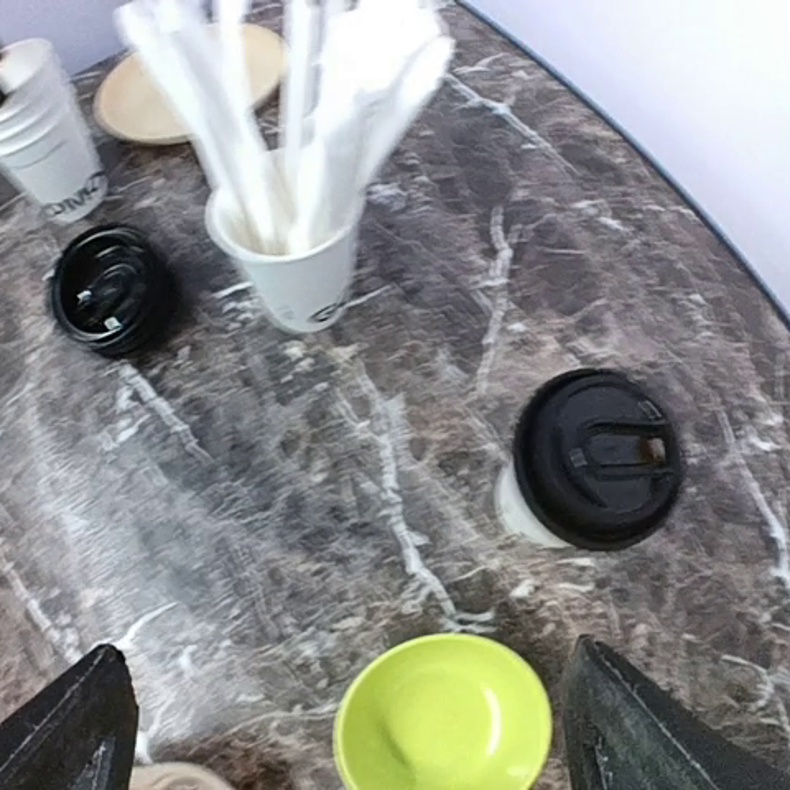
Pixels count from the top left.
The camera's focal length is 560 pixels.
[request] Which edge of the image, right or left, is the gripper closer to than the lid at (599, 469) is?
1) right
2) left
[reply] 2)
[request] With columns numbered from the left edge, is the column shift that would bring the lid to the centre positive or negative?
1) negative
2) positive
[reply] 1)
